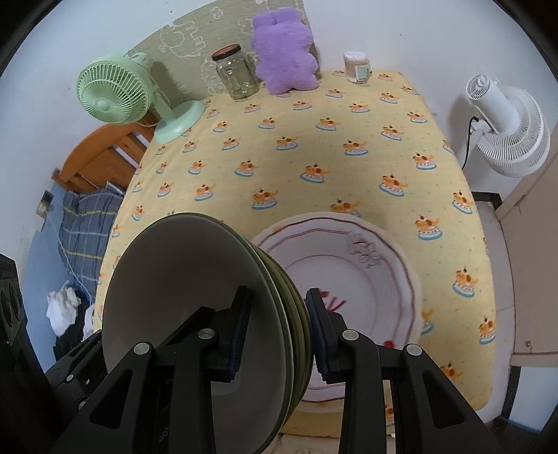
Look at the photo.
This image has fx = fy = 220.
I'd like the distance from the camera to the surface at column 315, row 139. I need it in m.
around 0.328 m
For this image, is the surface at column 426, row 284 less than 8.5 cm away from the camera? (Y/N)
N
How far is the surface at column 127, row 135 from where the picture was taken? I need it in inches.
around 23.4 in
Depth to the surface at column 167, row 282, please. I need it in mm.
around 127 mm
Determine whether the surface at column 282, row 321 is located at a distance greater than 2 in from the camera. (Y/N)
Y
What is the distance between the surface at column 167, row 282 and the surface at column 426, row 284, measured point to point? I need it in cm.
around 25.9 cm
